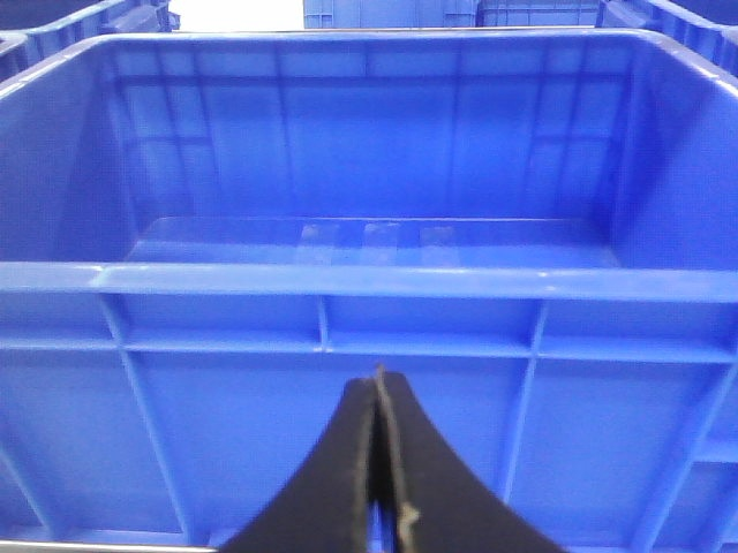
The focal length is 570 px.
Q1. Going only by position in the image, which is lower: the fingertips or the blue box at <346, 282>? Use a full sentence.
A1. In the image, the fingertips appear lower than the blue box at <346, 282>.

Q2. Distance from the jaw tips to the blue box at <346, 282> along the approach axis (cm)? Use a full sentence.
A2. In the gripper's forward direction, the gap from the tips to the blue box at <346, 282> measures 5.9 cm.

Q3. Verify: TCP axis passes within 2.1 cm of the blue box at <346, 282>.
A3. Yes.

